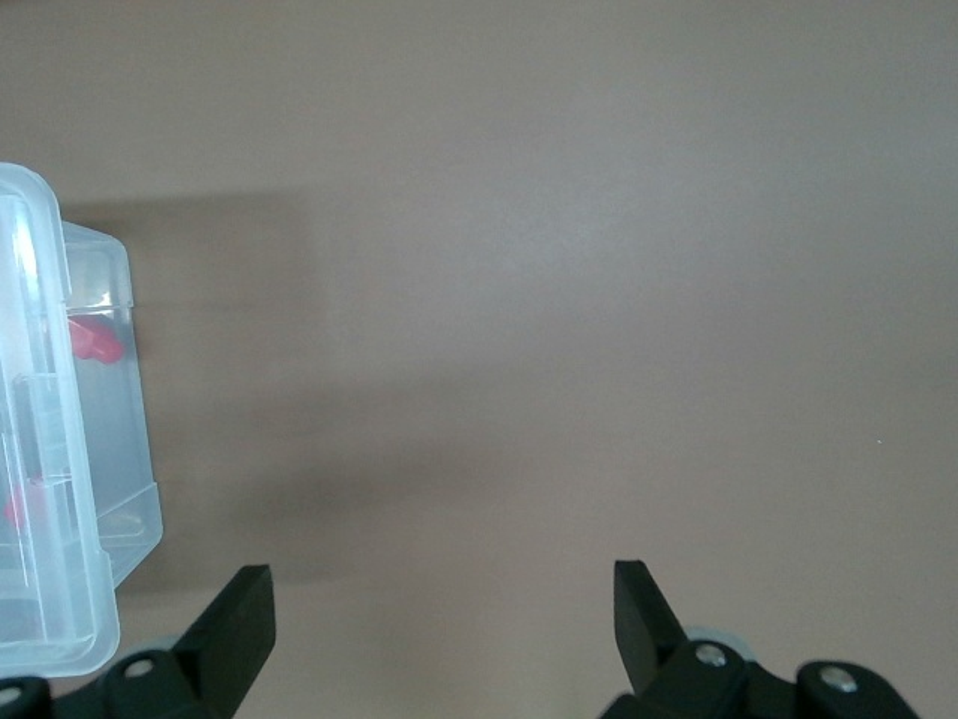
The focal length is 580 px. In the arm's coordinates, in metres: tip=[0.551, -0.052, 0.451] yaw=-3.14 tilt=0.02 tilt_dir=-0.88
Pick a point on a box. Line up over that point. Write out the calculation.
Box: at (81, 523)
Spot straight below the gripper: (474, 376)
Offset right in the image ≈ -0.301 m
Offset up in the image ≈ -0.088 m
Image right, in the arm's axes = (cos(yaw), sin(yaw)) = (cos(-3.14), sin(-3.14)) = (-1.000, -0.002)
Image up, in the arm's axes = (-sin(yaw), cos(yaw)) = (0.002, -1.000)
Move = offset right × image right + offset up × image up = -0.301 × (-1.000, -0.002) + (-0.088) × (0.002, -1.000) = (0.301, 0.089) m
New position = tip + move = (0.551, -0.052) + (0.301, 0.089) = (0.852, 0.037) m
Length of the move = √(0.301² + 0.089²) = 0.314 m
Lined up to begin with (within 0.02 m)? 0.314 ≥ 0.02, so no
